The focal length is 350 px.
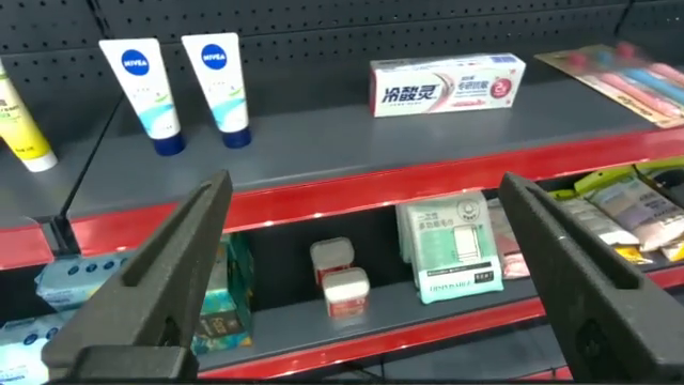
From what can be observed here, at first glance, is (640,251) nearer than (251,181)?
No

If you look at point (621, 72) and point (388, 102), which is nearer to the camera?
point (388, 102)

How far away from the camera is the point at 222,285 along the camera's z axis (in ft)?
1.735

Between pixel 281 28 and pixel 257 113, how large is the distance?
0.179 m

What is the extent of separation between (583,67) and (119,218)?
2.178ft

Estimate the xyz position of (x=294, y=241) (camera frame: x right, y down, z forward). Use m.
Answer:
(-0.105, 0.101, 0.807)

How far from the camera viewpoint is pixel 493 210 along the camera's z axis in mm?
857

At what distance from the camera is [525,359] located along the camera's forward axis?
3.324 ft

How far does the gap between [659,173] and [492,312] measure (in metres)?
0.580

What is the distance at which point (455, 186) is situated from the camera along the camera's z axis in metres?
0.390

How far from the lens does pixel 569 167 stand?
0.405 meters

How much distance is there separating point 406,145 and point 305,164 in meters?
0.118

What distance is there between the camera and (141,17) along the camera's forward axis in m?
0.505

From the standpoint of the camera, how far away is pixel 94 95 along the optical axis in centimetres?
51.7

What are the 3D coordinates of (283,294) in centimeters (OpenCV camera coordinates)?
(-11.4, 19.8, 71.0)

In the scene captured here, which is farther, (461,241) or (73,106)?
(461,241)

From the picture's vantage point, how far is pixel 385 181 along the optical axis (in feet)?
1.226

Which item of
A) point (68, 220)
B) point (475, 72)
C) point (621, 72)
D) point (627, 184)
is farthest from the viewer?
point (627, 184)

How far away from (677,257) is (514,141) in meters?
0.696

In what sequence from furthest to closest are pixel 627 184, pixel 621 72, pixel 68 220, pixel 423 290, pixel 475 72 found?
pixel 627 184 → pixel 423 290 → pixel 621 72 → pixel 475 72 → pixel 68 220

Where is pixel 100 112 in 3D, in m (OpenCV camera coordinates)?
(-0.330, -0.116, 0.481)

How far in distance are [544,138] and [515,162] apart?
0.050 metres

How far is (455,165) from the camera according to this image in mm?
378
